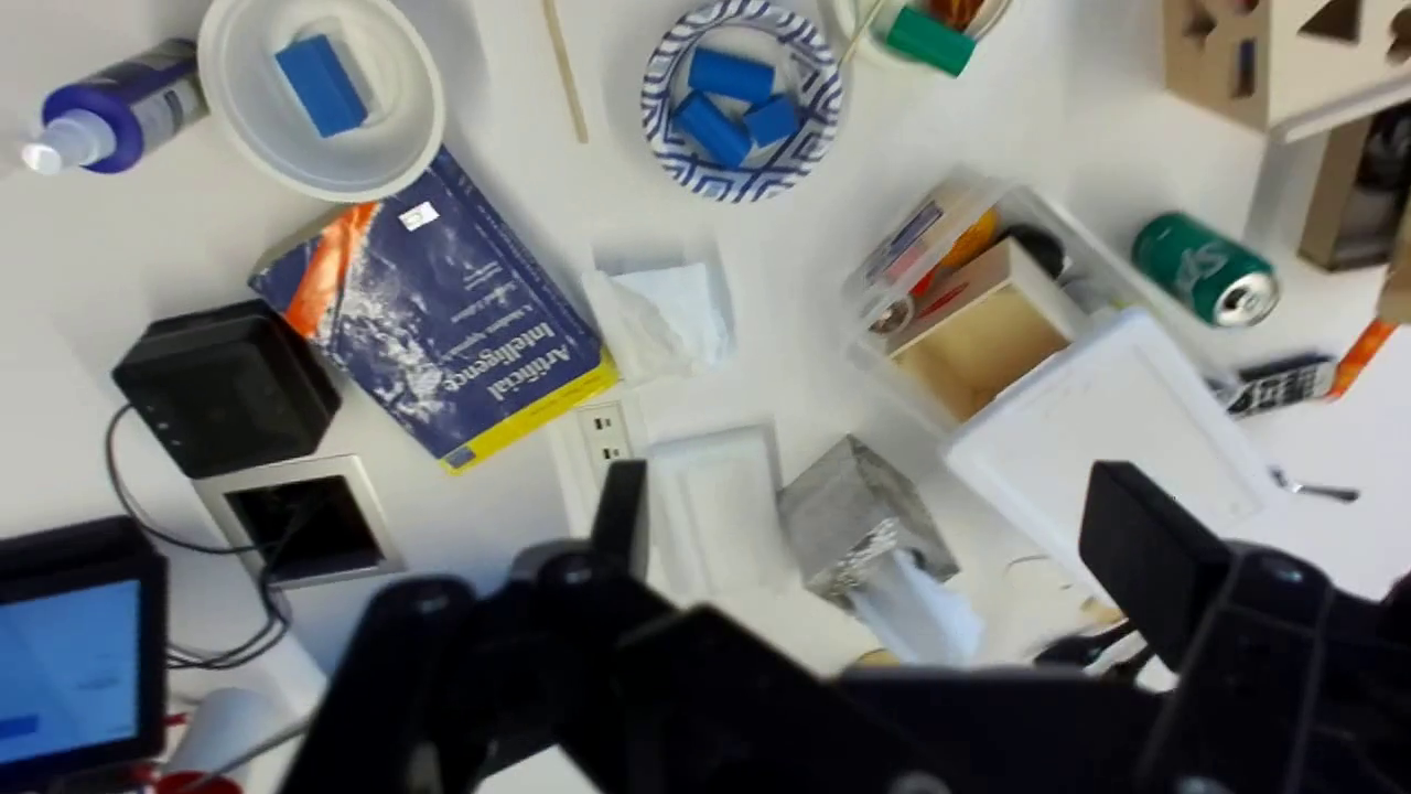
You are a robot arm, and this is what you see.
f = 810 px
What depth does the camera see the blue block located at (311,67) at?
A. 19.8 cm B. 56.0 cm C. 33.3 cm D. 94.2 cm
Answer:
B
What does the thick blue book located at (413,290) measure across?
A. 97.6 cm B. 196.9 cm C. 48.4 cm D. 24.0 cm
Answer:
D
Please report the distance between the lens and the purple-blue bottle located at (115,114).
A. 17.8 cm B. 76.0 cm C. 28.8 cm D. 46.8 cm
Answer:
D
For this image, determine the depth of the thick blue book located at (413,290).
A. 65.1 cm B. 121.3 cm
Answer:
A
